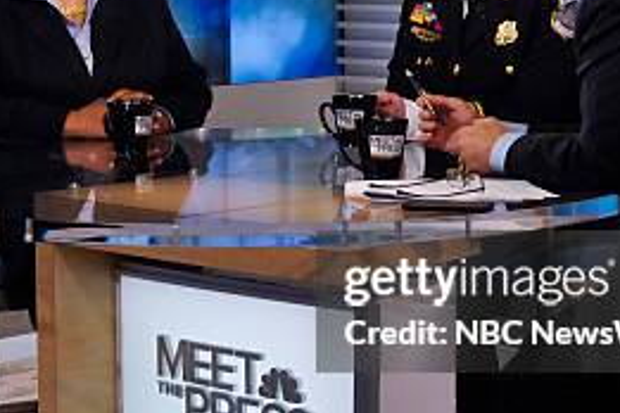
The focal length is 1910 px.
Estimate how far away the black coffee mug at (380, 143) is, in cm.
313.9
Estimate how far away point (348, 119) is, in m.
3.34
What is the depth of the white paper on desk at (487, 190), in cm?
296.8
